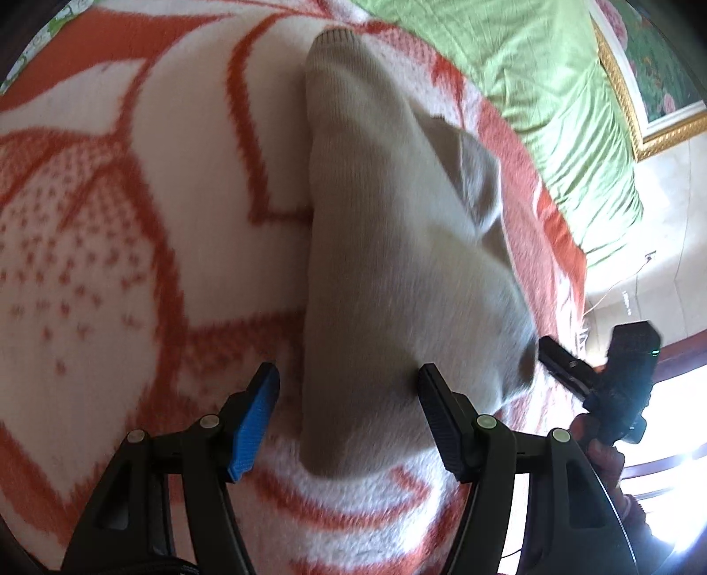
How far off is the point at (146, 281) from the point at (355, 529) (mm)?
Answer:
199 mm.
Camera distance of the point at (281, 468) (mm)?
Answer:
126 mm.
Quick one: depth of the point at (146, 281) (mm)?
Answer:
112 mm.
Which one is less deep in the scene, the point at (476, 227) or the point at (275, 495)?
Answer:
The point at (275, 495).
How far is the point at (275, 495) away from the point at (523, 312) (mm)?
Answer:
240 mm.
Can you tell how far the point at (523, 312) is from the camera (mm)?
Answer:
211 mm.
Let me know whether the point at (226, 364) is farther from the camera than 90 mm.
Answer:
Yes.
